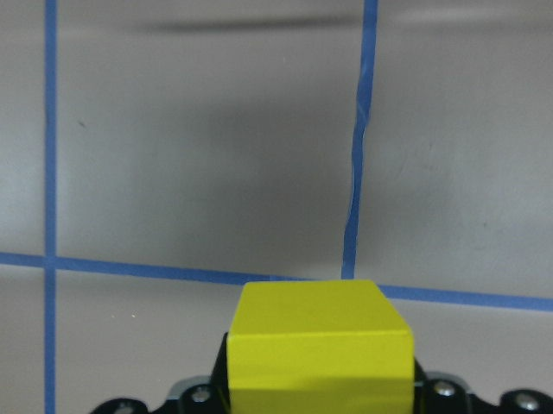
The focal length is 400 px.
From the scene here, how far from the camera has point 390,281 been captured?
1.017 feet

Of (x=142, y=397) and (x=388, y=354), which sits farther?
(x=142, y=397)

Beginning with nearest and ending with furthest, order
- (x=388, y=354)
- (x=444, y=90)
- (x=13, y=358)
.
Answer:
1. (x=388, y=354)
2. (x=444, y=90)
3. (x=13, y=358)

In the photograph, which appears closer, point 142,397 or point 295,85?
point 295,85

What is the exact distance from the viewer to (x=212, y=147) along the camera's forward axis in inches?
12.29

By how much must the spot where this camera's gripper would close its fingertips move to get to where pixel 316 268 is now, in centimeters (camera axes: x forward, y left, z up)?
(15.4, -1.7, 1.0)

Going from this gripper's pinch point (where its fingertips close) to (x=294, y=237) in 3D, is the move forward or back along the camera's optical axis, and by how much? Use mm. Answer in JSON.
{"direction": "forward", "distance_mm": 153}

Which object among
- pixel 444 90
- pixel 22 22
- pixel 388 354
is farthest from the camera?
pixel 22 22

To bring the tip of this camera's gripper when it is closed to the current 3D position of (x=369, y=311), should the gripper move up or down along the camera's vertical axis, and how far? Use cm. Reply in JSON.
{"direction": "up", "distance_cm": 2.7}

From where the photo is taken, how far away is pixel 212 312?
1.060ft

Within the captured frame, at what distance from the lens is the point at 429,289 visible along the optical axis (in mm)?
308

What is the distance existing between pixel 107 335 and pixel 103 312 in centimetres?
1.9

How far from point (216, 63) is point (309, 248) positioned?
0.160 metres

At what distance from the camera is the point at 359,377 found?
10.5 centimetres

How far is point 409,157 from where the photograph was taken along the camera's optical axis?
30.1 centimetres

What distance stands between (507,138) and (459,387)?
9.51 inches

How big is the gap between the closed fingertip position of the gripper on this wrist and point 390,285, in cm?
16.7

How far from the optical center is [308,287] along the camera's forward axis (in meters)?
0.138

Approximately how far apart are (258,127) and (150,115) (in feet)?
0.281

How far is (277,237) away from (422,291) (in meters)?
0.119

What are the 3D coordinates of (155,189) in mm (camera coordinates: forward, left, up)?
(318, 98, 15)

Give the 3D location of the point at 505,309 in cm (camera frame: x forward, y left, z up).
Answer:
(30.4, -17.2, -7.7)

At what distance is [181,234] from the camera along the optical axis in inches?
12.58

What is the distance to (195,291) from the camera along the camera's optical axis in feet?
1.059

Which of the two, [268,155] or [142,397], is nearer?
[268,155]

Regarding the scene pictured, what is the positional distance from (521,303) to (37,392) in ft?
1.323

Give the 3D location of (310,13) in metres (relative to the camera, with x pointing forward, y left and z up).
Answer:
(0.297, -0.024, 0.145)
